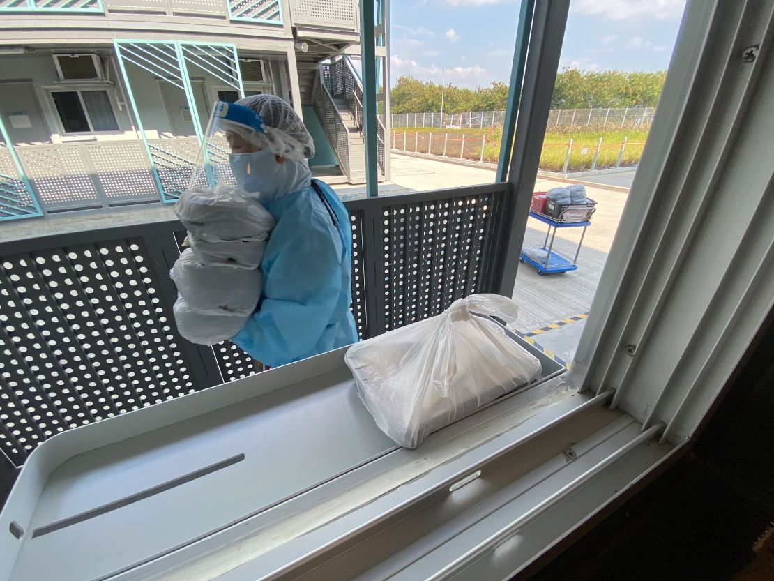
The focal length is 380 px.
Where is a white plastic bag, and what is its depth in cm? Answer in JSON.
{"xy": [441, 369], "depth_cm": 52.6}
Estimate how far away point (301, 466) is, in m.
0.470
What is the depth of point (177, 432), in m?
0.503
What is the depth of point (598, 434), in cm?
47.4
